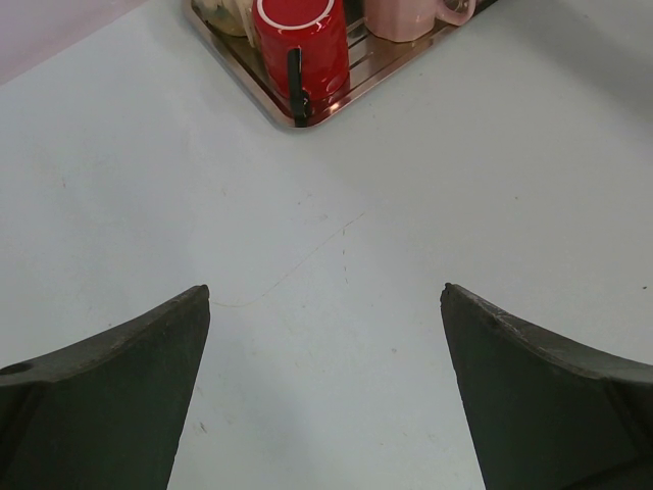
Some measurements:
range to pixel 52,51 (millimetres) ... 479
pixel 446,464 vs pixel 585,200 closest ... pixel 446,464
camera-to-pixel 377,383 distance (millimetres) ... 328
pixel 169,323 distance to camera (millimetres) ... 113
pixel 288,173 camera depth (millimetres) ... 397
depth reading for pixel 475,40 (millimetres) ... 427
straight-line distance pixel 52,51 to pixel 288,173 (millimetres) ... 348
